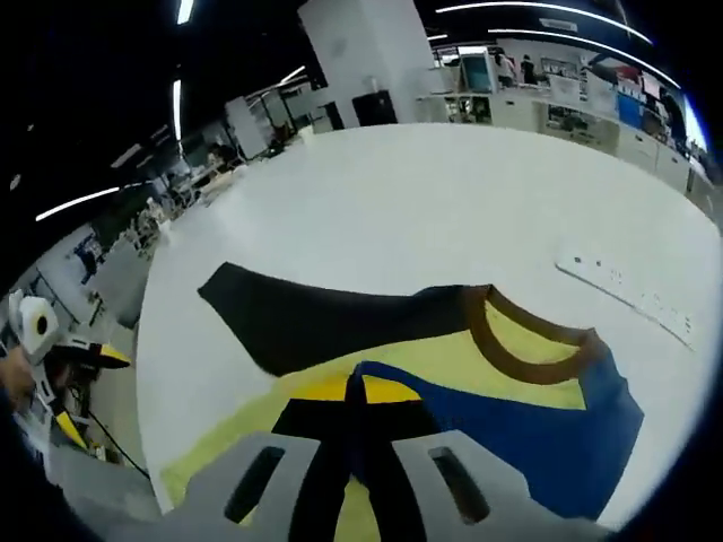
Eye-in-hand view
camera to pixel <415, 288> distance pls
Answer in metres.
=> 0.25 m.
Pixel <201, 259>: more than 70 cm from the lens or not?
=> No.
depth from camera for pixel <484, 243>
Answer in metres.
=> 0.26 m.
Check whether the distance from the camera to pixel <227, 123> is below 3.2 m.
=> No.
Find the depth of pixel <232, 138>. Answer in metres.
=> 4.49 m.
